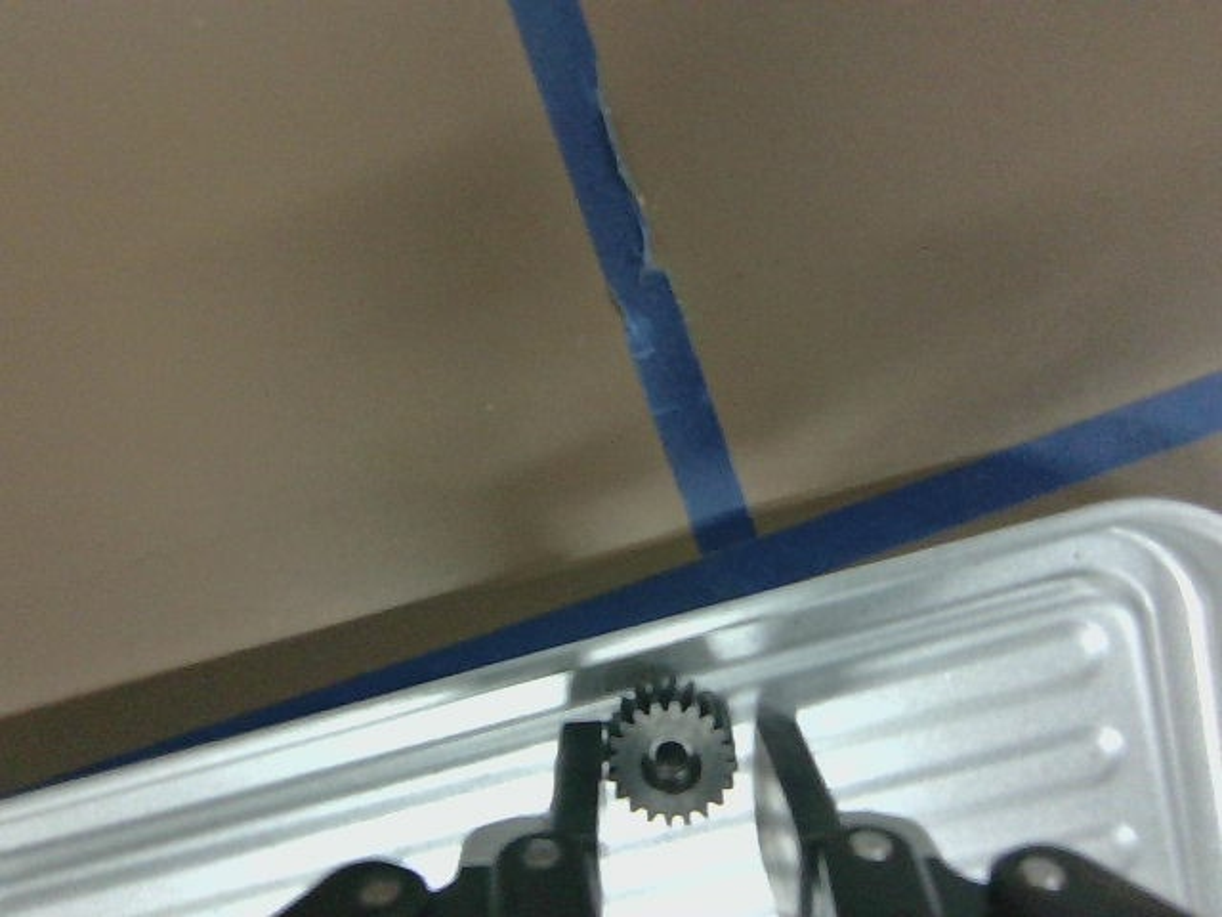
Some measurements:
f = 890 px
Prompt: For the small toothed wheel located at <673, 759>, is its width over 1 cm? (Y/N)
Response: Y

